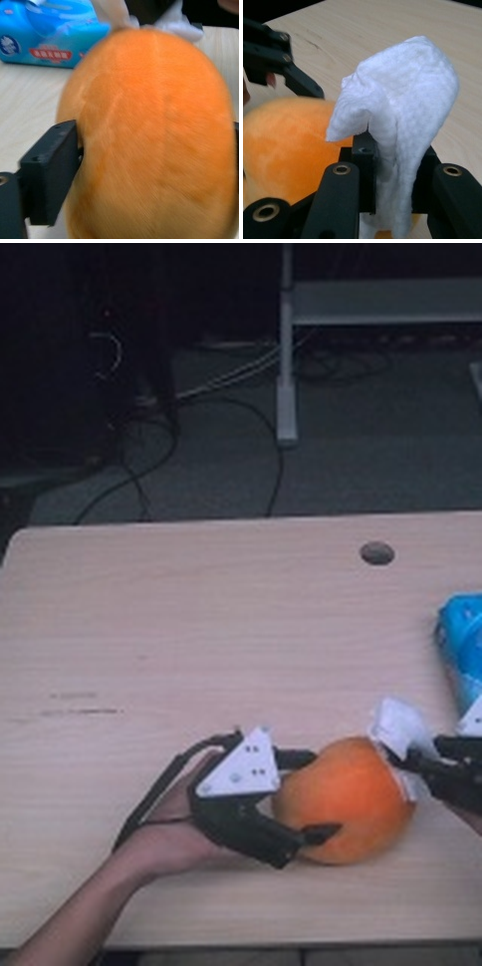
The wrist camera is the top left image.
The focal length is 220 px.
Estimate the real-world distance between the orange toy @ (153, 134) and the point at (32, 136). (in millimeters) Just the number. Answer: 184
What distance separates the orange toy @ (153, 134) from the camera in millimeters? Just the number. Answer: 68
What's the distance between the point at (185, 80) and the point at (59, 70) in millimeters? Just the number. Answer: 261
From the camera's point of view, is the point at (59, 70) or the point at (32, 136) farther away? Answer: point at (59, 70)
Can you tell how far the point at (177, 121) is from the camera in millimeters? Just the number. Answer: 71
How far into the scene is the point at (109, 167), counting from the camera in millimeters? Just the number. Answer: 71
